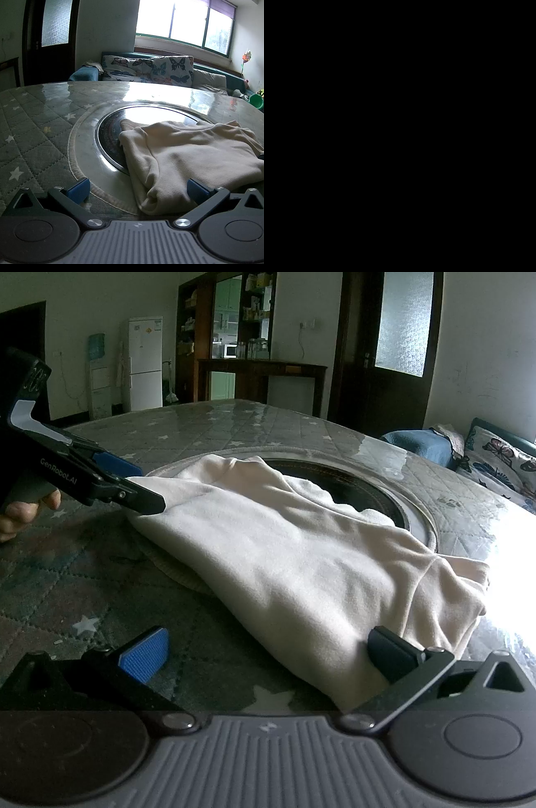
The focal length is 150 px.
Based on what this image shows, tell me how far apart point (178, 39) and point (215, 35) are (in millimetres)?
890

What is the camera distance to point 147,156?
18.1 centimetres

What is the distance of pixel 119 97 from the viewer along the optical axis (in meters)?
0.399

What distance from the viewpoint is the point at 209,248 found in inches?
1.38

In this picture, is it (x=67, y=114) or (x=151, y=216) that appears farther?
(x=67, y=114)

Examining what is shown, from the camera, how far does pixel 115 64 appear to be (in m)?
1.656

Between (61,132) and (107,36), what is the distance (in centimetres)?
193.1

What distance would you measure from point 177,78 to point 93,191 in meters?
1.880

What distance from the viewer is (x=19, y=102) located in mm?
352

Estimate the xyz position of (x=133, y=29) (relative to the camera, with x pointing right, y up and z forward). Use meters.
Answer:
(0.004, 1.371, 1.677)

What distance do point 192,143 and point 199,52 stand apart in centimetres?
291.0

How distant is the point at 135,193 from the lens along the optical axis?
0.154m

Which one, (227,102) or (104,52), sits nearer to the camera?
(227,102)

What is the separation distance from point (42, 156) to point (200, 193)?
7.95 inches

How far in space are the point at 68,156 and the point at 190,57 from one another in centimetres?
203.0

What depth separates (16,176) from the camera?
14.9cm

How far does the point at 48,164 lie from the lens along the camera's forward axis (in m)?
0.179

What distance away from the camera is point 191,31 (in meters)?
2.302

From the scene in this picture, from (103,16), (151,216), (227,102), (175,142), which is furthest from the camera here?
(103,16)

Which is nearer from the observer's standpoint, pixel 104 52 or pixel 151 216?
pixel 151 216

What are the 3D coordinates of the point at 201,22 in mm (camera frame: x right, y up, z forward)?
(1314, 2213, 2176)

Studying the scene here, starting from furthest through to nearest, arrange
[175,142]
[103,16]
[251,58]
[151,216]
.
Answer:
[251,58]
[103,16]
[175,142]
[151,216]

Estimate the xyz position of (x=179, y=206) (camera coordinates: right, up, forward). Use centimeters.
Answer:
(4.5, -7.1, 12.6)
